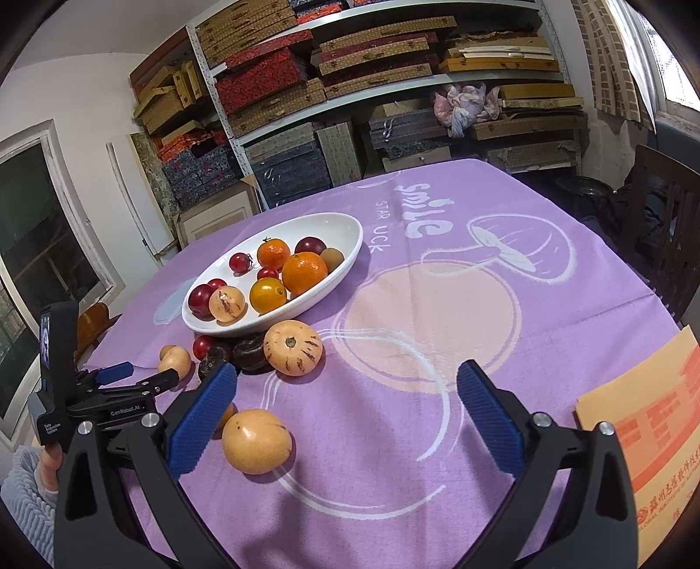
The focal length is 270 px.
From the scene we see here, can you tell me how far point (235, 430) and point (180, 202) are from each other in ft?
6.180

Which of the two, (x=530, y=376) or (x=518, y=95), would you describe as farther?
(x=518, y=95)

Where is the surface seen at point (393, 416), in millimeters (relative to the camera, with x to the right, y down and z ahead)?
(31, 83, 159)

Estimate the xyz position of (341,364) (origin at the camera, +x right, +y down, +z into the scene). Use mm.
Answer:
(-3, 60, 206)

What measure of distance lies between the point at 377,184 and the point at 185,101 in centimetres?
149.3

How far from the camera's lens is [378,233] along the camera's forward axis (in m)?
0.381

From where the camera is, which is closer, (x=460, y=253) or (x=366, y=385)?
(x=366, y=385)

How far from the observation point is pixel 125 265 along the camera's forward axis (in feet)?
3.800

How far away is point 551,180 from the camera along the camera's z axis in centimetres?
103.4

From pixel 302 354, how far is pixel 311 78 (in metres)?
1.421

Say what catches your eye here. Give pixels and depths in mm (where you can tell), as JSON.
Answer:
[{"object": "pale fruit", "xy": [256, 442], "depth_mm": 136}, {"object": "orange envelope", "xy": [650, 437]}, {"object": "plate", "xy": [331, 280], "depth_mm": 250}]

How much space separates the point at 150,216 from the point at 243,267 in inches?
58.62

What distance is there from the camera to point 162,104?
3.619 ft

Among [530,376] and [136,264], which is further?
[136,264]

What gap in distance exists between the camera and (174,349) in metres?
0.244

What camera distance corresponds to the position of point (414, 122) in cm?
111.6

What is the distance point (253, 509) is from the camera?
0.405 feet

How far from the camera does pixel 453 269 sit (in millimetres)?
261
